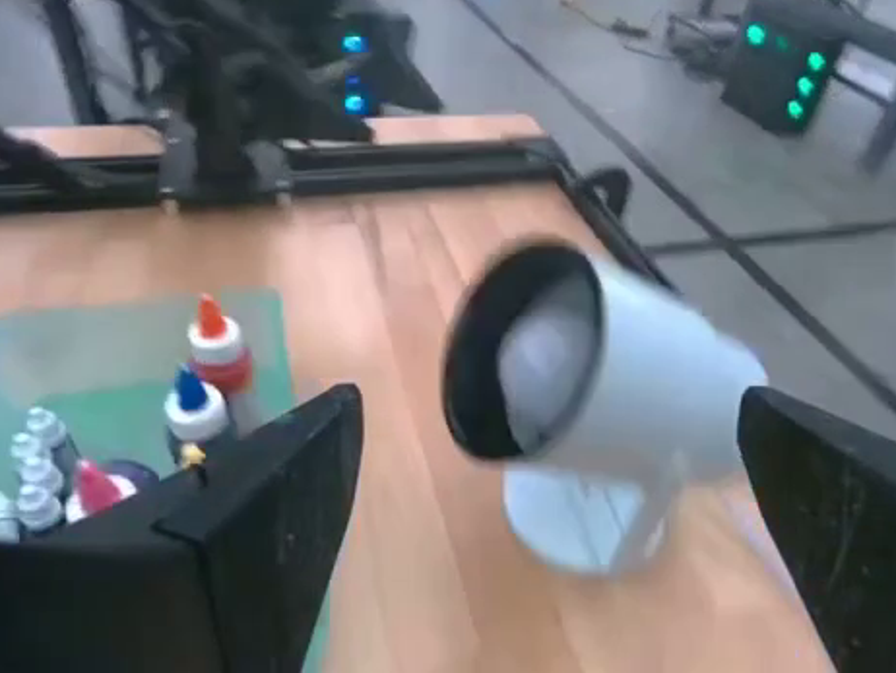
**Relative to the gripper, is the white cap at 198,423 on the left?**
Yep.

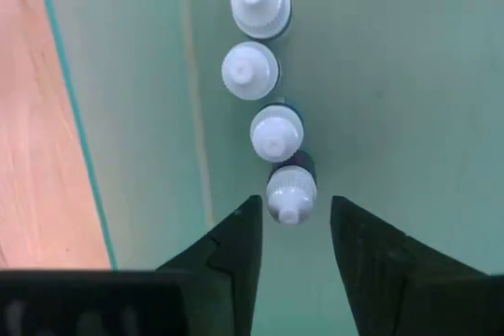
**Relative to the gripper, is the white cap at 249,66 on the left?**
Yep.

